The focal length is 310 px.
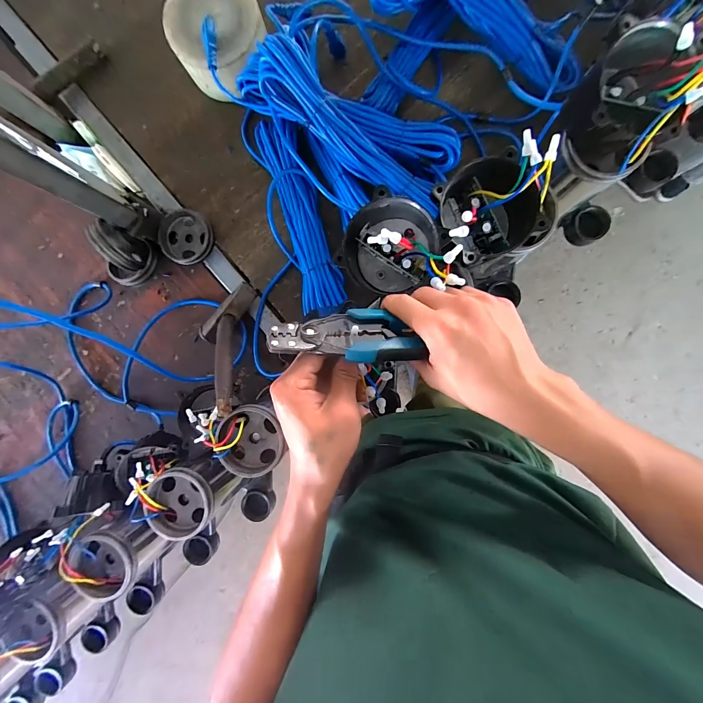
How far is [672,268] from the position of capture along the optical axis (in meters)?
1.319

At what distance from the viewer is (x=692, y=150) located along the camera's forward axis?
3.298 ft

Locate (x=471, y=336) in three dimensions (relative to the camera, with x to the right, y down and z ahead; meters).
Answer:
(0.086, -0.011, 0.223)

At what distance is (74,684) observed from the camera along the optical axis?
4.925 ft

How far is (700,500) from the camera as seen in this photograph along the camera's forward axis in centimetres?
20.9

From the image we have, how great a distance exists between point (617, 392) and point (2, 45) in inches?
82.70

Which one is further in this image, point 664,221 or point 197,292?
point 664,221

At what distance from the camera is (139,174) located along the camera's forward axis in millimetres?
578

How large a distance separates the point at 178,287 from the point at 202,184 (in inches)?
7.62

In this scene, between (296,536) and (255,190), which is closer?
(296,536)

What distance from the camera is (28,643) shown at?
43.2 cm

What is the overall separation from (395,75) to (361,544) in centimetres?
64.6

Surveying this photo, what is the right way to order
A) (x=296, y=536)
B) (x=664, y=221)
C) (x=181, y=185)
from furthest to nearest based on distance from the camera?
(x=664, y=221)
(x=181, y=185)
(x=296, y=536)

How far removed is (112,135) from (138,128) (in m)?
0.050

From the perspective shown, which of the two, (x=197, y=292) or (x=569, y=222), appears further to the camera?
(x=197, y=292)

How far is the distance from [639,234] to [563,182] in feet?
4.502

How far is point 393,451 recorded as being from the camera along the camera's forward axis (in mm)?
369

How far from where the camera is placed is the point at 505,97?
0.514 m

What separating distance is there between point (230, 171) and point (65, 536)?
63.7 centimetres

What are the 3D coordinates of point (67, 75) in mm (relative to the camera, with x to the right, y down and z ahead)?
(-510, -495, 561)

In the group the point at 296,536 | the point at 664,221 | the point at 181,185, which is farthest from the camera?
the point at 664,221

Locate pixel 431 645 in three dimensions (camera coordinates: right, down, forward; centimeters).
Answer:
(4.9, 17.9, 19.1)

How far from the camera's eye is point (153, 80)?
57.2 cm
